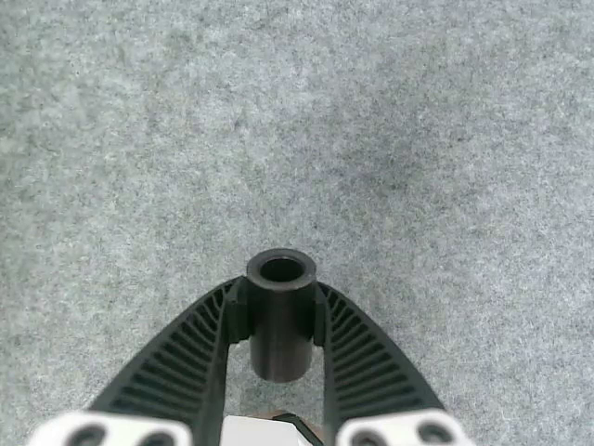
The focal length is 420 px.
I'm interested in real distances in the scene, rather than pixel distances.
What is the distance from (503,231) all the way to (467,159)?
2.11 inches

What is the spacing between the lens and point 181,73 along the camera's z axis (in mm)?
268

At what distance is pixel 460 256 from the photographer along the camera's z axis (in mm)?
274

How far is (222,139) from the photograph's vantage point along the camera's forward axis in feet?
0.877

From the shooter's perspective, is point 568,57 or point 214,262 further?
point 568,57

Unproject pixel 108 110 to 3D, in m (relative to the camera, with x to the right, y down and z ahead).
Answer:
(-0.124, -0.071, 0.263)

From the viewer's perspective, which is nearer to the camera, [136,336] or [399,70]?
[136,336]

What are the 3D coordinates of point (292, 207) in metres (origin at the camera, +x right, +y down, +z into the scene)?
(-0.008, -0.010, 0.268)

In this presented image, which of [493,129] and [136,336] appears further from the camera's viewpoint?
[493,129]

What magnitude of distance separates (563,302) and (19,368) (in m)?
0.343

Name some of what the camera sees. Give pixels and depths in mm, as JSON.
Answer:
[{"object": "dark sleeve", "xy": [280, 325], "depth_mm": 120}]

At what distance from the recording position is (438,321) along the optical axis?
27.0 centimetres

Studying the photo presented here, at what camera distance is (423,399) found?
0.085 metres

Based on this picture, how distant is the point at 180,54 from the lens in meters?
0.269

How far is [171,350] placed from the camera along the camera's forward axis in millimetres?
97

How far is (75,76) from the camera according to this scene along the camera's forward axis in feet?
0.864

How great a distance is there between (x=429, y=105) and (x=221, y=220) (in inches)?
6.17

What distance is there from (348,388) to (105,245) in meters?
0.214
